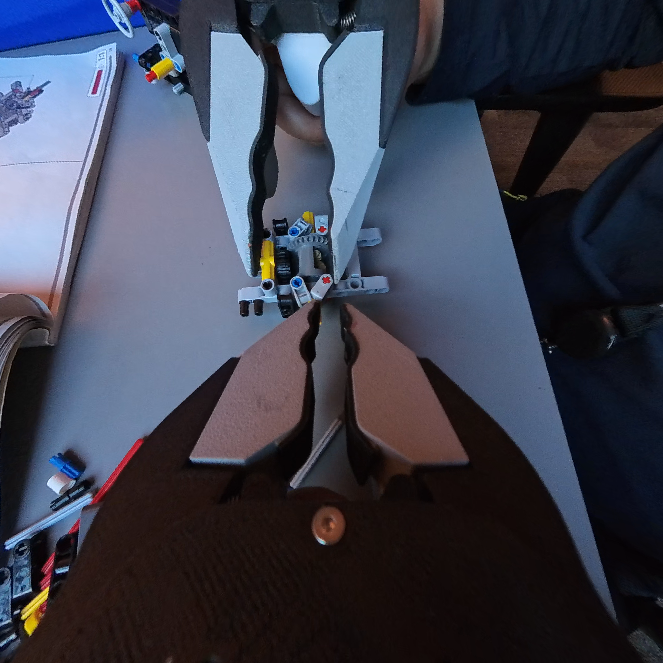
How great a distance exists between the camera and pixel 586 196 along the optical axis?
191 millimetres

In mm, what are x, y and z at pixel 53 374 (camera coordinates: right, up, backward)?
(-157, -24, -157)

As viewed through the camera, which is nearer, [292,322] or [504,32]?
[292,322]

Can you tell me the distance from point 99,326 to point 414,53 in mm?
212

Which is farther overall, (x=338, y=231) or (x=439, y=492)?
(x=338, y=231)

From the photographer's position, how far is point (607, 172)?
0.188 metres

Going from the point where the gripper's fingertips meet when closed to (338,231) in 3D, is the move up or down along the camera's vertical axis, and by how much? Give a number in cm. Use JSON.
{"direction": "up", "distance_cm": 3.3}

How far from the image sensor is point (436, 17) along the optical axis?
6.97 inches

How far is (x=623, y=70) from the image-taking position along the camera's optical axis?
0.283 metres

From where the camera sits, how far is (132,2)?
199mm

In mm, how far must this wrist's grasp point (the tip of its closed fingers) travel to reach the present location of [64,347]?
158

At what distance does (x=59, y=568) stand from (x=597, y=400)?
0.297 metres

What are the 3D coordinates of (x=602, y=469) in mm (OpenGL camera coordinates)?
(181, -93, -186)

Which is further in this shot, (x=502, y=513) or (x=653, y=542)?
(x=653, y=542)

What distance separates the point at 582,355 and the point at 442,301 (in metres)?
0.095

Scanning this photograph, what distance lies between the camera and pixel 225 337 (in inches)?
6.52

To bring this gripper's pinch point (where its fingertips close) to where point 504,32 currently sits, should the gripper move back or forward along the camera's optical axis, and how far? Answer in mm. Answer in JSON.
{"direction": "forward", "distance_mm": 48}

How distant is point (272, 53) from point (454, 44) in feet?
0.461

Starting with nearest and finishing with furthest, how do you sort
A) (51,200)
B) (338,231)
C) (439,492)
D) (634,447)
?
1. (439,492)
2. (338,231)
3. (634,447)
4. (51,200)

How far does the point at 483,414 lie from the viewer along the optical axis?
7.5 cm

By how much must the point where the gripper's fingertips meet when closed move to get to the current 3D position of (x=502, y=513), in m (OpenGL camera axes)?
(0.034, -0.051, 0.097)

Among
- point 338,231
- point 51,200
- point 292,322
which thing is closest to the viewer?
point 292,322

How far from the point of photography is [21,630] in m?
0.116

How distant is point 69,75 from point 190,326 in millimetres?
262

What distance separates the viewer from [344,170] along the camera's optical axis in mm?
126

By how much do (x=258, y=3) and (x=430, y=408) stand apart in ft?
0.552

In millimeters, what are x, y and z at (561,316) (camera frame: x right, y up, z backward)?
(161, 11, -195)
